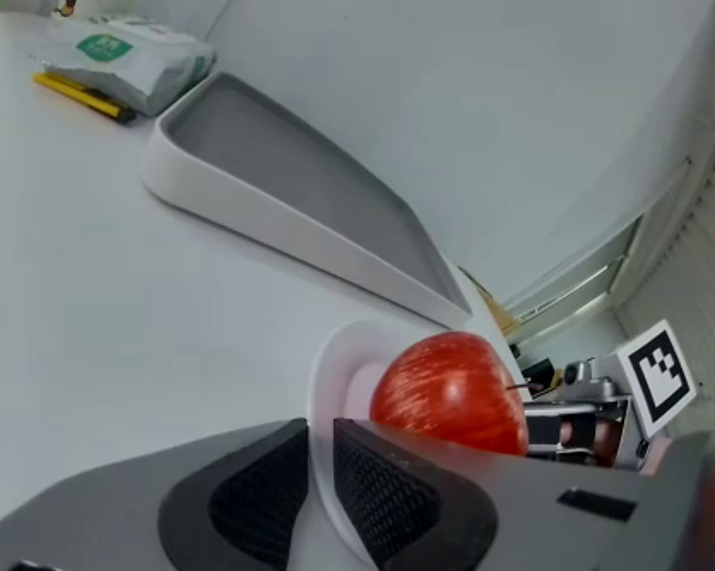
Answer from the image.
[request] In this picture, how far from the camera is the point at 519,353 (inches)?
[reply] 171 inches
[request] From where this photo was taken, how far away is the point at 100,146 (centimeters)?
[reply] 10 centimeters
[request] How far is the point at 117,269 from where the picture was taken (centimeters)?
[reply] 8 centimeters
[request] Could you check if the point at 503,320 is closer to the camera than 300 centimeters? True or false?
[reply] true
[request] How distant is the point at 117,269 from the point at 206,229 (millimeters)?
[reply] 58 millimeters
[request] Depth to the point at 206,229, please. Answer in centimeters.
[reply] 13 centimeters
